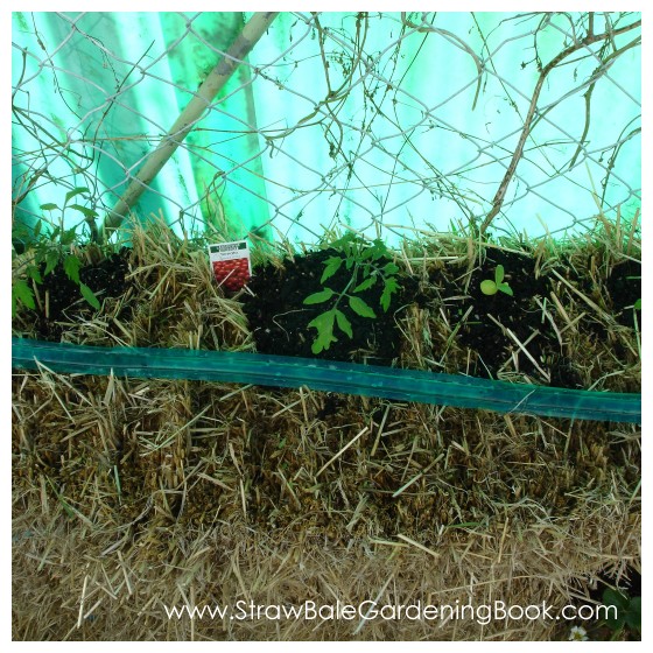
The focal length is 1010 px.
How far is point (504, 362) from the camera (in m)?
1.408
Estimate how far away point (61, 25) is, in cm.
149.5
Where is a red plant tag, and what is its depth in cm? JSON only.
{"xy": [231, 264], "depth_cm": 147.4}
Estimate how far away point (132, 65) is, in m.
1.506
